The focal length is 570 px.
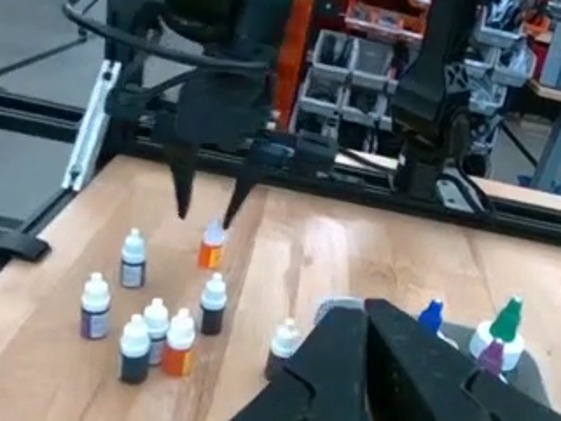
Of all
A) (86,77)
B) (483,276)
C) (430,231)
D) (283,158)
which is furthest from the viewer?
(86,77)

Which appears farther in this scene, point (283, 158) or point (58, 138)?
point (58, 138)

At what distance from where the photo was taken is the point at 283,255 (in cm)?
54.4

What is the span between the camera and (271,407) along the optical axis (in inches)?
2.50

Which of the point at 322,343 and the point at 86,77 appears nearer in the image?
the point at 322,343

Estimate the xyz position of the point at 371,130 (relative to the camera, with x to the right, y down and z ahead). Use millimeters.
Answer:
(377, -330, 2315)

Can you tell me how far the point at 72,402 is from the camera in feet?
1.142

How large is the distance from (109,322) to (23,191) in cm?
203.8

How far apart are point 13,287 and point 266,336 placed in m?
0.195

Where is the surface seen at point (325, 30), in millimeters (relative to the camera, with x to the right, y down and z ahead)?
(185, -717, 2258)

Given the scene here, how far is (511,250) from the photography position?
642mm

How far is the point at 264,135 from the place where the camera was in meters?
0.448

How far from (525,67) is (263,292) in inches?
76.39

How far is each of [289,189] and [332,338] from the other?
0.596 m

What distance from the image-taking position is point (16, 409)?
13.24 inches

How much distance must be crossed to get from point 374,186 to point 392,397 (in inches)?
24.60

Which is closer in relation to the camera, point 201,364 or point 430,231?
point 201,364

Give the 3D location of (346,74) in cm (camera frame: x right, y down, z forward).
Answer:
(26.7, -54.0, 224.2)

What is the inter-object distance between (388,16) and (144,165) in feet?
5.868

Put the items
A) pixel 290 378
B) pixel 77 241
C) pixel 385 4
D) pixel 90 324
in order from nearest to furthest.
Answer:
pixel 290 378, pixel 90 324, pixel 77 241, pixel 385 4

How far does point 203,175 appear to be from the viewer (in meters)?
0.670

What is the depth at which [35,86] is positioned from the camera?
323.5 cm

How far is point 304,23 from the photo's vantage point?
7.561ft
